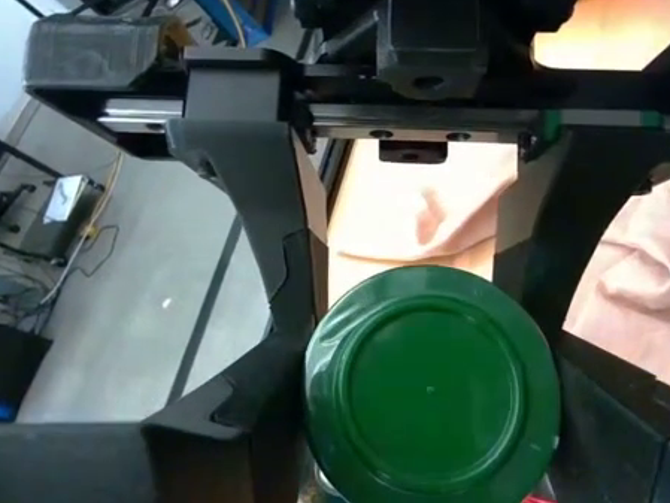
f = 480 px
(1) Where along the depth axis is the green lid @ (430, 391), counting from the camera?
(A) 8 cm
(B) 15 cm
Solution: (A) 8 cm
(2) Camera-to-point at (445, 82) range?
(A) 10 cm
(B) 15 cm
Solution: (A) 10 cm
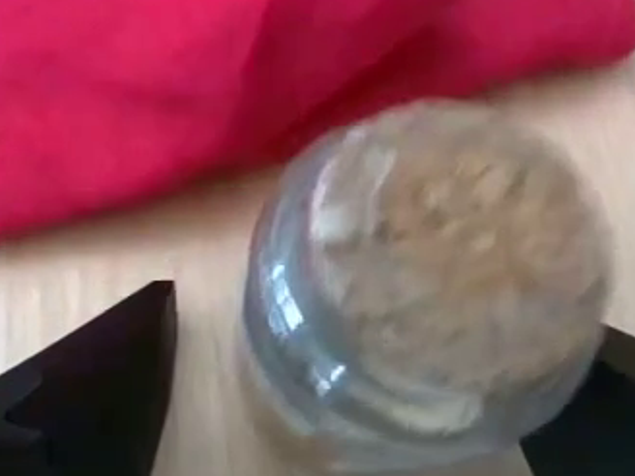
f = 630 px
(3) Where along the depth axis is the point at (161, 51), counting from the camera?
(A) 6 cm
(B) 10 cm
Solution: (B) 10 cm
(4) Camera-to-point at (436, 285) range?
(A) 28 cm
(B) 11 cm
(C) 17 cm
(D) 7 cm
Solution: (D) 7 cm
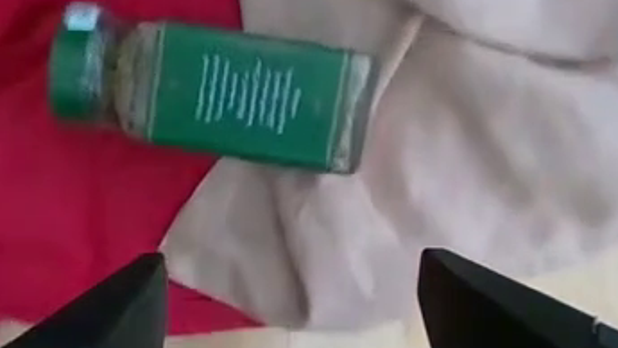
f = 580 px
(5) Where along the depth axis is the dark-green jar @ (214, 88), counting from the camera?
(A) 35 cm
(B) 64 cm
(C) 11 cm
(D) 19 cm
Solution: (D) 19 cm
(6) Camera-to-point at (224, 189) range?
(A) 24 cm
(B) 38 cm
Solution: (A) 24 cm
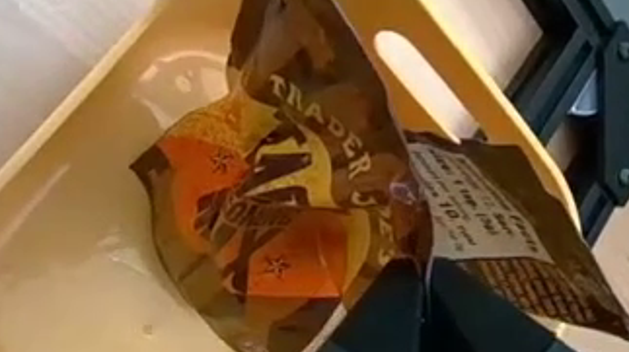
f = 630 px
(7) Where along the depth axis is the point at (400, 329), counting from the camera?
(A) 8 cm
(B) 4 cm
(C) 2 cm
Solution: (A) 8 cm
(8) Camera-to-point at (217, 47) range?
(A) 10 cm
(B) 21 cm
Solution: (B) 21 cm
